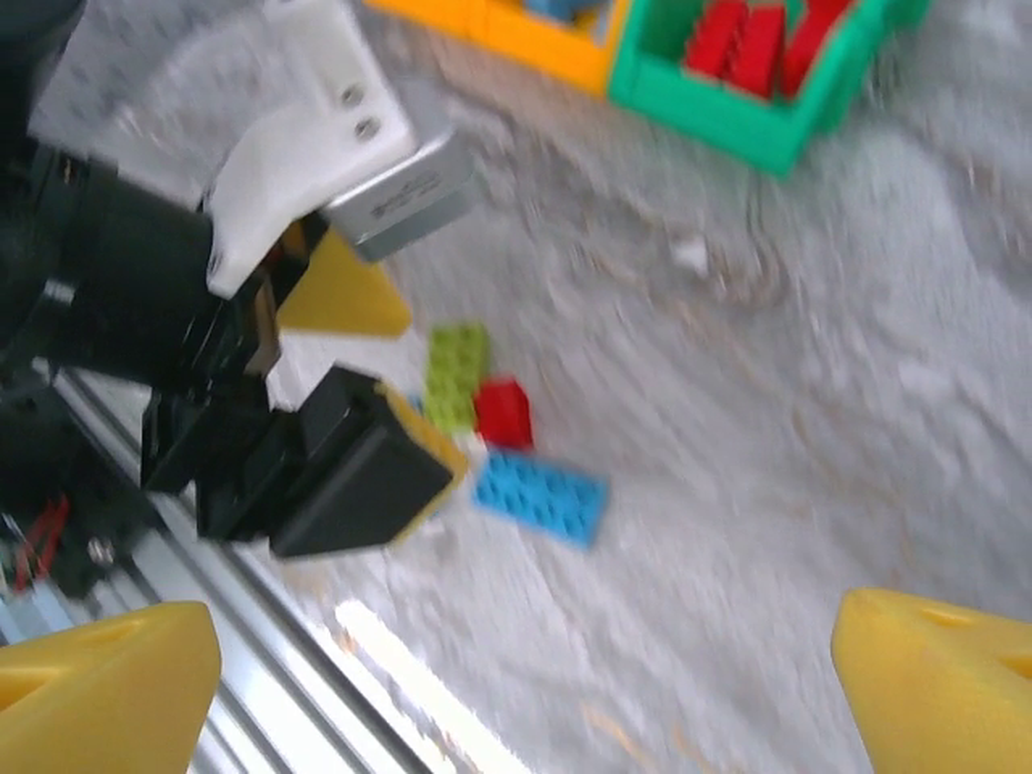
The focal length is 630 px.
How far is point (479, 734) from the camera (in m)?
0.299
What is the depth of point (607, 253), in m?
0.375
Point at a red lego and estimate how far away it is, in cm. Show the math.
Location: (503, 407)
Edges: (500, 380), (505, 447)
Size in pixels = √((505 - 500)² + (447 - 380)²) = 67 px
Actual size ≈ 3.5 cm
Distance from the camera = focal length · actual size / size in pixels = 630 · 3.5 / 67 = 32.9 cm
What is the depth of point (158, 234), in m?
0.166
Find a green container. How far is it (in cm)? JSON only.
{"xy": [768, 136], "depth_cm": 32.7}
